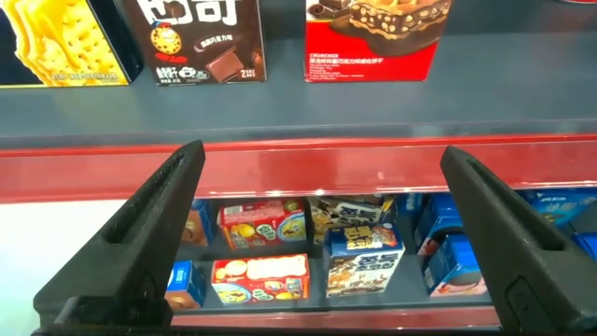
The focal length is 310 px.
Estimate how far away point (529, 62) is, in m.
0.27
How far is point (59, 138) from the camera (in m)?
0.22
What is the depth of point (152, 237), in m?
0.08
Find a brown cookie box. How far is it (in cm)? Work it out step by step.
Location: (196, 37)
Endpoints: (137, 42), (262, 42)
Size in pixels = 262 - 137 = 125 px
True size ~ 9.2 cm
Distance = focal length * true size / size in pixels = 310 * 9.2 / 125 = 22.8 cm
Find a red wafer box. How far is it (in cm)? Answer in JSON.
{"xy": [373, 37], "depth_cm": 22.0}
